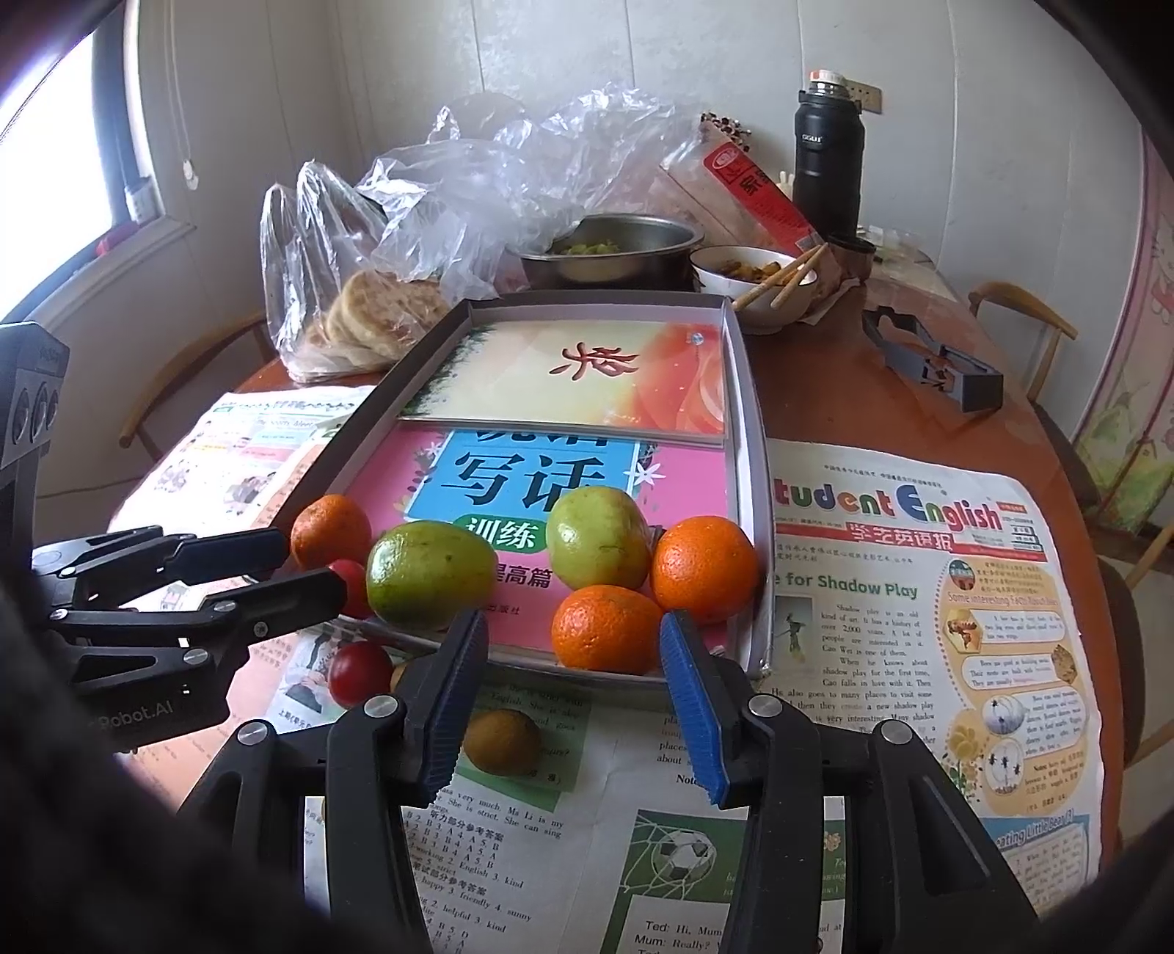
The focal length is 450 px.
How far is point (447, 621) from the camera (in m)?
0.163
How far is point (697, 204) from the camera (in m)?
0.400
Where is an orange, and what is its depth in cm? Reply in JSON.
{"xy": [605, 627], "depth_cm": 13.5}
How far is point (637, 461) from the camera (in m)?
0.236
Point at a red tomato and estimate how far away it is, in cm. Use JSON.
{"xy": [360, 667], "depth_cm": 15.3}
